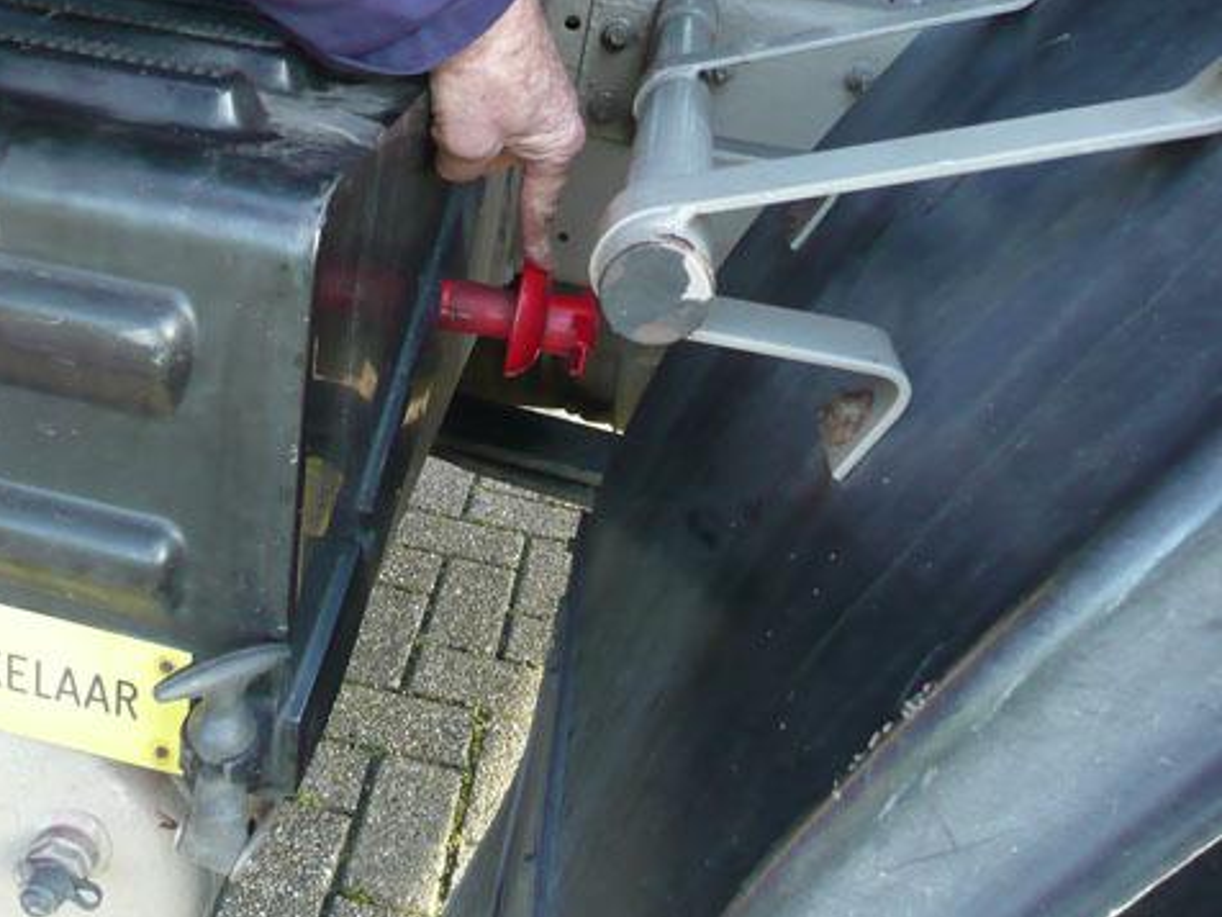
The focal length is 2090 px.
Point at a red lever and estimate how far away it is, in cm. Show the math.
Position in the image: (524, 319)
Edge pixels: (442, 301), (596, 335)
Size in pixels = √((596 − 442)² + (335 − 301)²) = 158 px
Real size ≈ 11.0 cm
Depth = focal length × real size ÷ size in pixels = 2090 × 11.0 ÷ 158 = 145.5 cm
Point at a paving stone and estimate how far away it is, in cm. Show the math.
Position in the image: (404, 836)
Edge pixels: (388, 902), (424, 764)
Size in pixels = √((424 − 388)² + (902 − 764)²) = 143 px
Real size ≈ 15.9 cm
Depth = focal length × real size ÷ size in pixels = 2090 × 15.9 ÷ 143 = 232.4 cm
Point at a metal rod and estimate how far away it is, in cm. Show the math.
Position in the image: (946, 152)
Edge pixels: (637, 204), (1218, 106)
Size in pixels = √((1218 − 637)² + (204 − 106)²) = 589 px
Real size ≈ 32.1 cm
Depth = focal length × real size ÷ size in pixels = 2090 × 32.1 ÷ 589 = 113.9 cm
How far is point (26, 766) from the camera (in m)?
1.397
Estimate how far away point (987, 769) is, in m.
1.020
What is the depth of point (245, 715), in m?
1.273
